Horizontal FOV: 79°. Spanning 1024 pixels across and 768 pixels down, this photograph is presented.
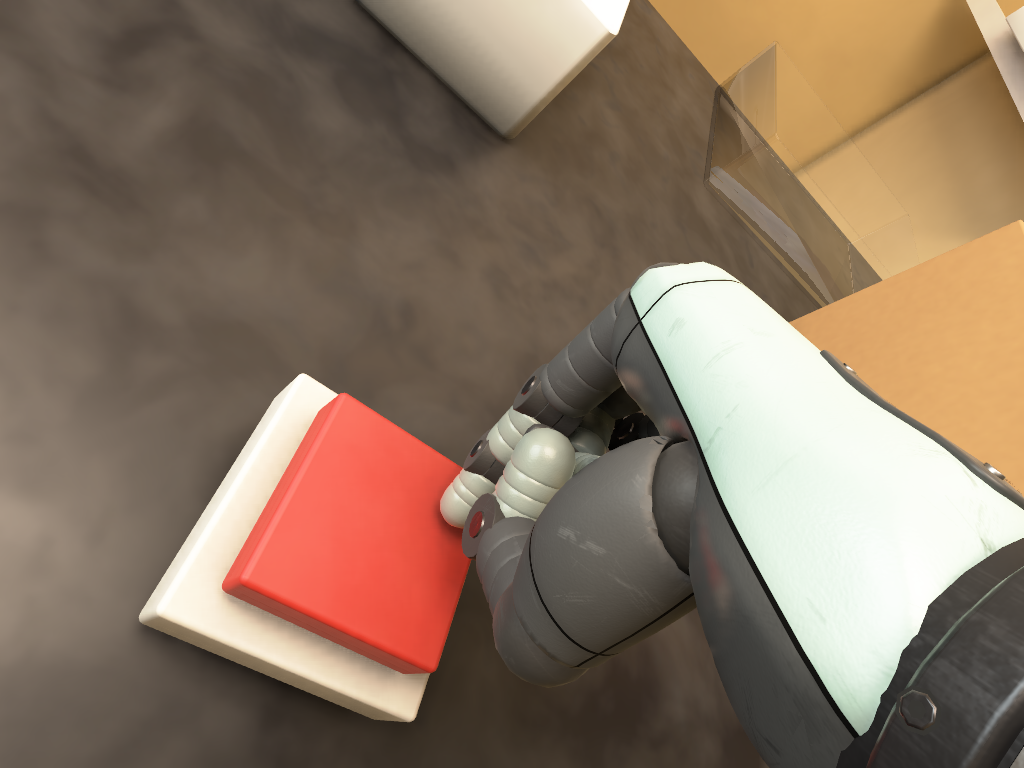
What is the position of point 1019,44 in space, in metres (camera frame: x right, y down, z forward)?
(0.897, -0.600, 1.096)

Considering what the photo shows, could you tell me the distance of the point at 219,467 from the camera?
0.209 meters

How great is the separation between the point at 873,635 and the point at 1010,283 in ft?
1.269

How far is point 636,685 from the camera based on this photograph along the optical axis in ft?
0.955

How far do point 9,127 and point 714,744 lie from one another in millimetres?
391

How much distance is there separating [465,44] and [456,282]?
0.137 m

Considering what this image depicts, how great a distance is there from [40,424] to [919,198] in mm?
1714

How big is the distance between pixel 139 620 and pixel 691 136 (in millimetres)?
557

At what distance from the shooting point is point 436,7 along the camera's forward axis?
0.326 m

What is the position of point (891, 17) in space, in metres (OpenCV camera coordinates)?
(0.939, -0.907, 1.534)

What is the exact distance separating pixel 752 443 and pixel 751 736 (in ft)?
0.124

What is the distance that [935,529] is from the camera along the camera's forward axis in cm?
6.9

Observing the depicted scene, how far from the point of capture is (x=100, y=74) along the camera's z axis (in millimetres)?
231

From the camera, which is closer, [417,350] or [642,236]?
[417,350]

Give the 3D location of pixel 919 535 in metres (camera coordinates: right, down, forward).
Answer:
(0.045, 0.017, 0.068)

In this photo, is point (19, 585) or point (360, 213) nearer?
point (19, 585)

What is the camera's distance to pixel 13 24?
0.218m

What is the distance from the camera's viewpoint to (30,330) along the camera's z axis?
0.189 meters

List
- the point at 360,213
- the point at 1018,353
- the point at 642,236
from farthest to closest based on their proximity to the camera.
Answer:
the point at 642,236
the point at 1018,353
the point at 360,213

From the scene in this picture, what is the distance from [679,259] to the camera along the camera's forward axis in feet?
1.531

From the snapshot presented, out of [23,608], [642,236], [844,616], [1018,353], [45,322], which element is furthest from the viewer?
[642,236]

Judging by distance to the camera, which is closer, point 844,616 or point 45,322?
point 844,616

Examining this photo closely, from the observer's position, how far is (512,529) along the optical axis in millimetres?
145
